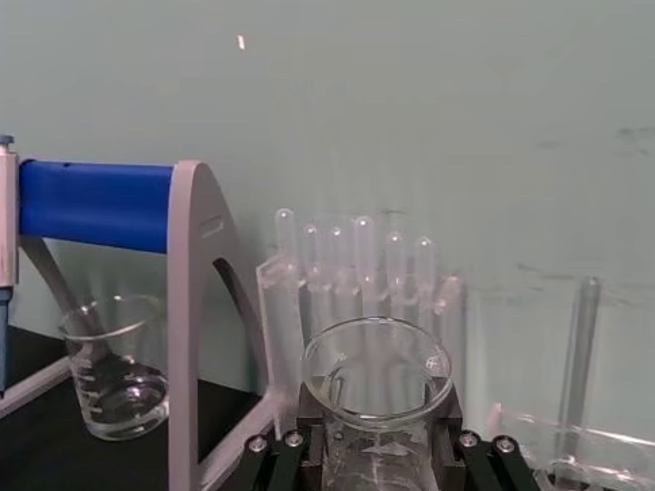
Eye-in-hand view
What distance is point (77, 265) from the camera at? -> 678 mm
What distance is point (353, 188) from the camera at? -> 445 mm
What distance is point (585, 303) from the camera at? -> 381 mm
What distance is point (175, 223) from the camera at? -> 407 mm
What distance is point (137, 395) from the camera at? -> 532 mm
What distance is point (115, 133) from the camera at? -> 562 mm
